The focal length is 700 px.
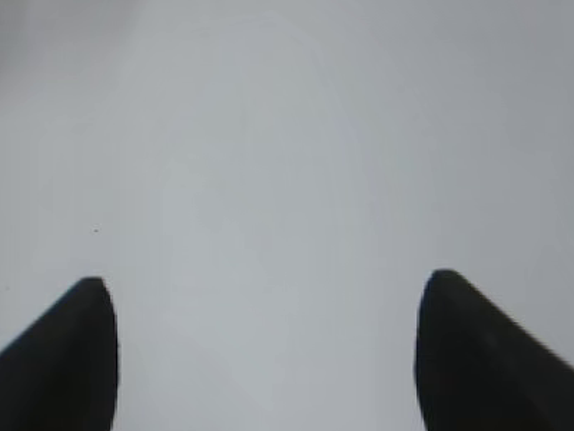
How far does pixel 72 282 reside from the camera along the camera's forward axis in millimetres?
396

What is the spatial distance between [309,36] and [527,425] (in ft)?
1.482

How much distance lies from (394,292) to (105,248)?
0.550ft

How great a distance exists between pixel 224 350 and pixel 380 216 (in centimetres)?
12.1

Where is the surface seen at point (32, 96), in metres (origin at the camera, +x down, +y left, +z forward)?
(-0.081, 0.173, 0.474)

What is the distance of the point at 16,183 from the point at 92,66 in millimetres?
106

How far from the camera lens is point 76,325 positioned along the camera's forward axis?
99 millimetres

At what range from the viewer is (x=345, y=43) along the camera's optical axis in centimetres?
49.9

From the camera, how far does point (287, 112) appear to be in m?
0.464

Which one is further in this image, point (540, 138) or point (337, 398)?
point (540, 138)

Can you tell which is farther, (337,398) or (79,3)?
(79,3)

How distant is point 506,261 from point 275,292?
131 mm

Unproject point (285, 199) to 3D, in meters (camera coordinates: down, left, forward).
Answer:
(-0.010, 0.001, 0.426)

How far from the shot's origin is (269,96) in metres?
0.472

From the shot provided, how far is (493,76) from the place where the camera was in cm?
47.9

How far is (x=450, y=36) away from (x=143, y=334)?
29.9cm

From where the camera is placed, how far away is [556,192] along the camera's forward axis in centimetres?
42.6

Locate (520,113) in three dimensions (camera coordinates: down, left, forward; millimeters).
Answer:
(-67, -153, 461)

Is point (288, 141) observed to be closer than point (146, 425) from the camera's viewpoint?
No

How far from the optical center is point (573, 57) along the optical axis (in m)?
0.488

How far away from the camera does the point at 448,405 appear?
0.348ft
